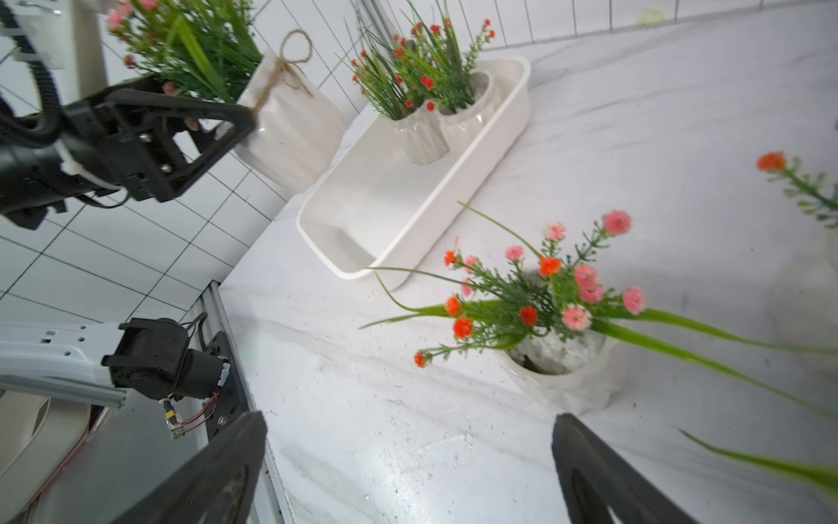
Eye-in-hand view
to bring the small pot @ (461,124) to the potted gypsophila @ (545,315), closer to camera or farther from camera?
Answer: closer
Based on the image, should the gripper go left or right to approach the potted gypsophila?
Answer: right
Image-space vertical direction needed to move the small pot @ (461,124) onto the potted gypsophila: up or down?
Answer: down
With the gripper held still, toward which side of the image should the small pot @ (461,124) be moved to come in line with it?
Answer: left
